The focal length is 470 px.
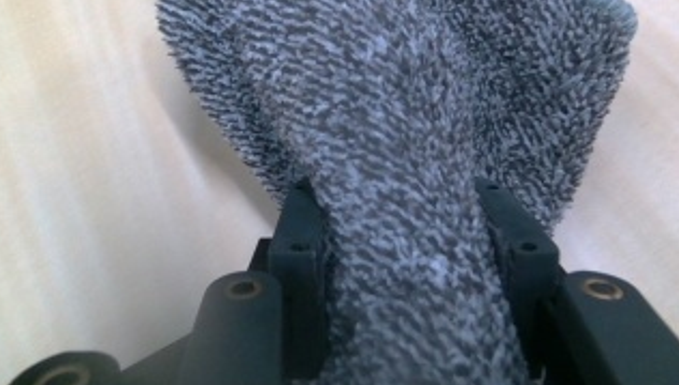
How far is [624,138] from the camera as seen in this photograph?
13.0cm

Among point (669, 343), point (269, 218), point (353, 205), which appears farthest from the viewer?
point (269, 218)

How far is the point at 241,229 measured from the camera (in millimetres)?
121

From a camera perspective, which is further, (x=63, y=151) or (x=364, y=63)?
(x=63, y=151)

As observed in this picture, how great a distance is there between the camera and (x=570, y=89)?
0.094 metres

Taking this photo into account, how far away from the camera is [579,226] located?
0.383 ft

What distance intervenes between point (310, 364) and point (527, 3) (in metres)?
0.080

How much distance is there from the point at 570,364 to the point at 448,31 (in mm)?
67

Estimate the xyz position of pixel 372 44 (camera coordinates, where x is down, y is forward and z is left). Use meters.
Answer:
(-0.028, 0.089, -0.006)

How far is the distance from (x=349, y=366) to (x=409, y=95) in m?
0.049

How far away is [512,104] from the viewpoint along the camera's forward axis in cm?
9.9

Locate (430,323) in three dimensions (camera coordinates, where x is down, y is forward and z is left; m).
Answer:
(0.020, 0.070, -0.014)

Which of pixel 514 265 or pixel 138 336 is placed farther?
pixel 138 336

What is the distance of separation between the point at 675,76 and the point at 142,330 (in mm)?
166

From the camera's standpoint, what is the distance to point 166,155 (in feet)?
0.426

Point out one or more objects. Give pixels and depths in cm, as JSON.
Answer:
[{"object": "cloth", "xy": [402, 143], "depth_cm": 8.4}]

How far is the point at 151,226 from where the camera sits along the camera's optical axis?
0.123m

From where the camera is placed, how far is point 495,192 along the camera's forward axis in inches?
3.60
